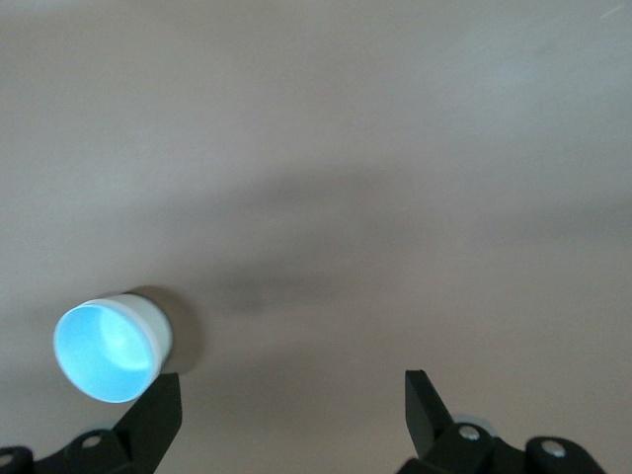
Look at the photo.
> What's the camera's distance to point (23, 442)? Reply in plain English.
56.0 cm from the camera.
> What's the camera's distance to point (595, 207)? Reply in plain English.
33.6 cm from the camera.
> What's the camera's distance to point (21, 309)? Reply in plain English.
49.5 cm from the camera.
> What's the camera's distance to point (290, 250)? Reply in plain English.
40.6 cm from the camera.
